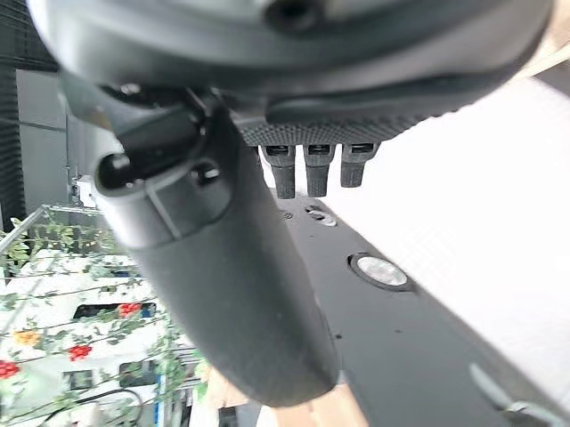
(1) Estimate depth: pixel x=449, y=226. (in millimetres) A rough figure will do. Digits only.
Solution: 676
(2) Please report the distance between the lens and pixel x=492, y=334. (in millimetres) A rough figure will do. Digits only.
Solution: 567
(3) Work out how far pixel x=554, y=133 is from pixel x=492, y=334. (in millimetres) A rough figure will do. Digits only.
Solution: 419
(4) In this picture, how far from the camera is pixel x=438, y=197? (in millimetres) A rough figure will do. Digits only.
Solution: 708
